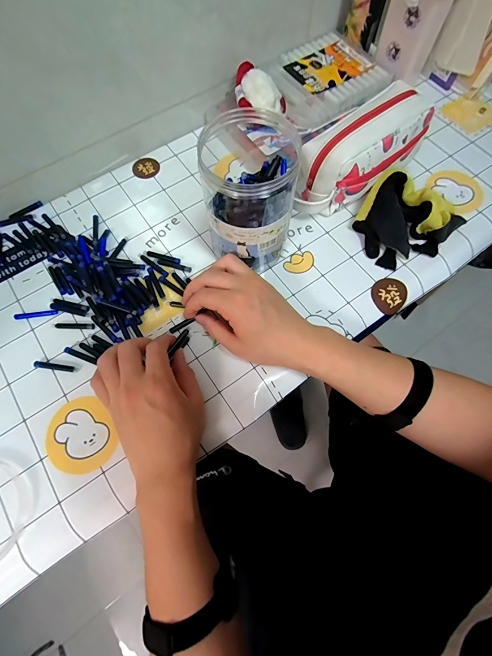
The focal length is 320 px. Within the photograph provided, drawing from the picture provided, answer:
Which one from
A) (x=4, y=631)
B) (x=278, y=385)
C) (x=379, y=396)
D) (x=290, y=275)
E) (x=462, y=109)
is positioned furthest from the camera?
(x=4, y=631)

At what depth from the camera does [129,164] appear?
0.49m

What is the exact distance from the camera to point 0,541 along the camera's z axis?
0.31 metres

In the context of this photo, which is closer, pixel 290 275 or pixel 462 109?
pixel 290 275

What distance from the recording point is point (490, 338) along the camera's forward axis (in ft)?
4.51

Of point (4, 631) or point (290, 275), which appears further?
point (4, 631)

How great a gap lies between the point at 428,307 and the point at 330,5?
120.1 centimetres

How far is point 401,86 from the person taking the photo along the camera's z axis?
16.71 inches

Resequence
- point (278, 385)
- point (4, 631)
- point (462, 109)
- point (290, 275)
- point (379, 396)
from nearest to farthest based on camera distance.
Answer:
point (379, 396), point (278, 385), point (290, 275), point (462, 109), point (4, 631)

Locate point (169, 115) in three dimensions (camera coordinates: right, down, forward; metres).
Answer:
(-0.115, -0.321, 0.482)

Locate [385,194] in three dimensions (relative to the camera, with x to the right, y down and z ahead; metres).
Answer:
(0.184, -0.175, 0.421)

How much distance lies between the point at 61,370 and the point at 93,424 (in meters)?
0.08

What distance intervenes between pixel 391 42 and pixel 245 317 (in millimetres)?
490

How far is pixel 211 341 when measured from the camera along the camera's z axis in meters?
0.39

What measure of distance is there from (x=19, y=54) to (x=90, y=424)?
0.40 metres

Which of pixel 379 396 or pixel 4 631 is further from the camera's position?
pixel 4 631

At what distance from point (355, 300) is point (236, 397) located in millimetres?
191

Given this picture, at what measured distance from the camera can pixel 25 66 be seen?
1.134 ft

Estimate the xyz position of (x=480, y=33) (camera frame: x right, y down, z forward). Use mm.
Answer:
(340, -428, 465)

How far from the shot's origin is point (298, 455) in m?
1.03

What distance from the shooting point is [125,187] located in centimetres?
47.3

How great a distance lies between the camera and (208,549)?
12.01 inches

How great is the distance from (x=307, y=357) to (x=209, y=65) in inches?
17.38
